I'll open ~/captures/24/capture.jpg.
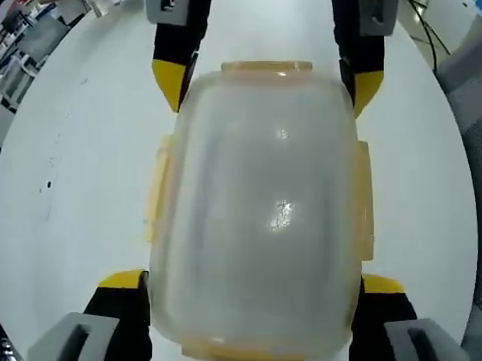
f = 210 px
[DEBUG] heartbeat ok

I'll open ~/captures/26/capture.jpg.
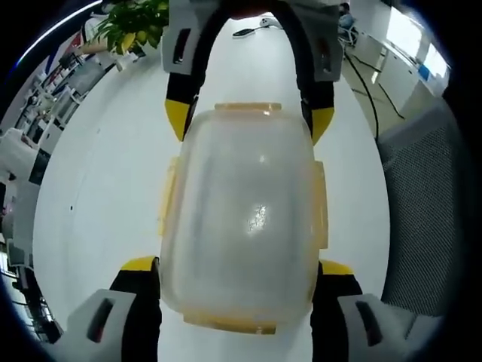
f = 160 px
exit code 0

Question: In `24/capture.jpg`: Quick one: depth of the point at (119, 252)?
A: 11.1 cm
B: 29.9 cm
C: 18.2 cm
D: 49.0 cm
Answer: C

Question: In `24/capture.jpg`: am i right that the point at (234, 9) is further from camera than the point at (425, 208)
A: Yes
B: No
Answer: A

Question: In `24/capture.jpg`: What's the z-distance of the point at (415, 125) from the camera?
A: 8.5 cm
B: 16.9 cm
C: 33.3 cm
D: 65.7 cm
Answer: B

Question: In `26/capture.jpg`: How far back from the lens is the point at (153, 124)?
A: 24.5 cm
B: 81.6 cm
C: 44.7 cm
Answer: A

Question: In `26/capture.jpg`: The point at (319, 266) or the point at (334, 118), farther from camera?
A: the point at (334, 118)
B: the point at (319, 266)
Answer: A

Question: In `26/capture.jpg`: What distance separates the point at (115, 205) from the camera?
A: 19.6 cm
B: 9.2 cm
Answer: A

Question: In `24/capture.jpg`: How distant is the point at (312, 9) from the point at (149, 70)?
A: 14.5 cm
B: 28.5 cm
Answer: B

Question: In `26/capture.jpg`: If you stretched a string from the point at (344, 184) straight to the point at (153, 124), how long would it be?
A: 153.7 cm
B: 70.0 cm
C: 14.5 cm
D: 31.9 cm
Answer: D

